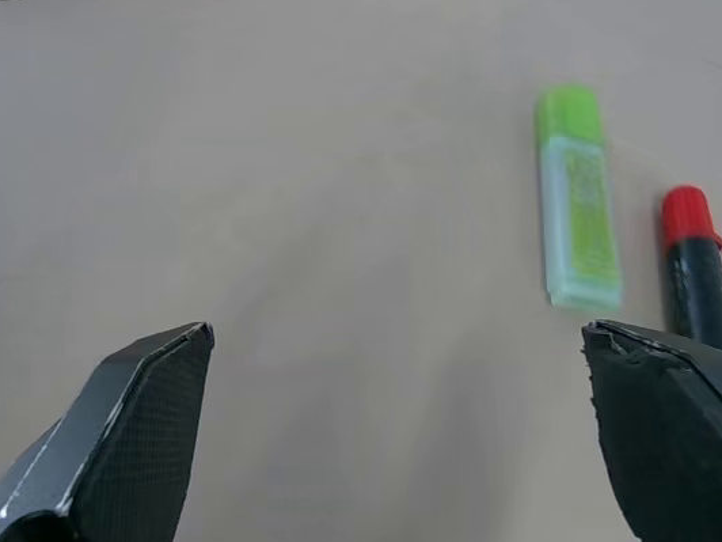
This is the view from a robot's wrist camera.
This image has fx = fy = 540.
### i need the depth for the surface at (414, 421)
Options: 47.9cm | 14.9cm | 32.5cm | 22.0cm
14.9cm

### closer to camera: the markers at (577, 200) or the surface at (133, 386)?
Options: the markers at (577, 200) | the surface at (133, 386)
the surface at (133, 386)

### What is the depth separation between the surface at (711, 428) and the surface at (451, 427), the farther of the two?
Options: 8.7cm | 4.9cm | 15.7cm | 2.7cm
8.7cm

